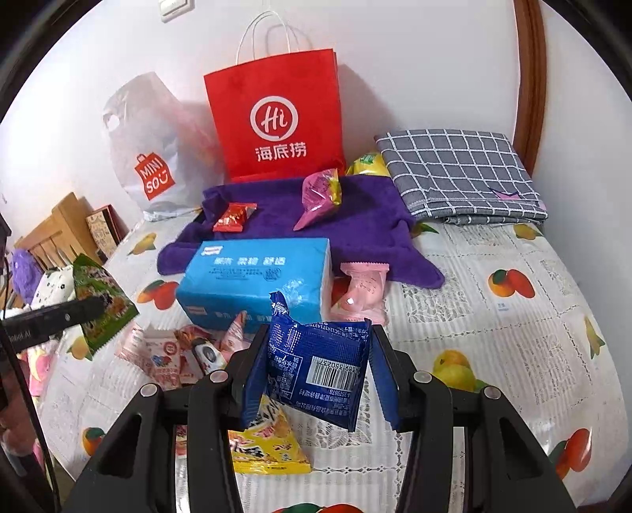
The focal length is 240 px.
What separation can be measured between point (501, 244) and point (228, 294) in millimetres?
387

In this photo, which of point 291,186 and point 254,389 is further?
point 291,186

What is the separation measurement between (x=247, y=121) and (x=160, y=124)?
0.555 feet

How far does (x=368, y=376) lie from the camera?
0.20m

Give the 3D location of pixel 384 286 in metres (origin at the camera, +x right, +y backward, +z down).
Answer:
(0.073, -0.273, 0.020)

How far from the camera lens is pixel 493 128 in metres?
0.41

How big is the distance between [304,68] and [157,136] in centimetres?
28.6

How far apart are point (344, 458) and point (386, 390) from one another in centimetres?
12.4

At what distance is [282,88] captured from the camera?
0.32 meters

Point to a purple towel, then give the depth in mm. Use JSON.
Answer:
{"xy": [367, 221], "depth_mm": 364}

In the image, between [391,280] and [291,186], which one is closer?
[391,280]

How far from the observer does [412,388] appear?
0.07 meters

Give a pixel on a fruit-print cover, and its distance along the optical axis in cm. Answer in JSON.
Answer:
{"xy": [494, 316], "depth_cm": 22.2}

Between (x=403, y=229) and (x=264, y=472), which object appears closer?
(x=264, y=472)

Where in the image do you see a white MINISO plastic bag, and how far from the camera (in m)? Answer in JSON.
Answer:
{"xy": [154, 158], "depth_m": 0.358}

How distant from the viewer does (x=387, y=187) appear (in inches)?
14.99

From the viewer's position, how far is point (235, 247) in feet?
0.83

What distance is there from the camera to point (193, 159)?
39.2cm

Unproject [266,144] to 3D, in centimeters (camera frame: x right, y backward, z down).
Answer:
(-9.9, -39.1, -22.5)

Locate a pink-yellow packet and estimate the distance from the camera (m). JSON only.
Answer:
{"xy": [318, 193], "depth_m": 0.342}

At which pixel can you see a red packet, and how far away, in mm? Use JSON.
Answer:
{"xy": [235, 217], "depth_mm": 373}

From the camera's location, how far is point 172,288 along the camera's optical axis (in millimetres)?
303

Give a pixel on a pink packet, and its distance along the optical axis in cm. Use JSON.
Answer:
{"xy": [362, 292], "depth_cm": 24.4}
